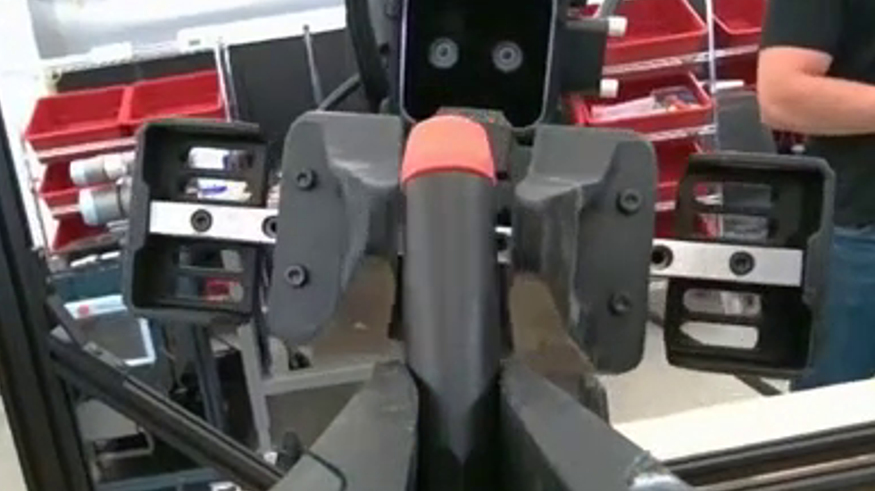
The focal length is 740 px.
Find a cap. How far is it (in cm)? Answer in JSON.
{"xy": [446, 146], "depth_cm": 11.2}
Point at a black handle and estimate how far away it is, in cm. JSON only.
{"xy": [446, 362], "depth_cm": 10.2}
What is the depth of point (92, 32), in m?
4.772
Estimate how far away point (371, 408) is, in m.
0.087
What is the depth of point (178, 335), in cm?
239.3
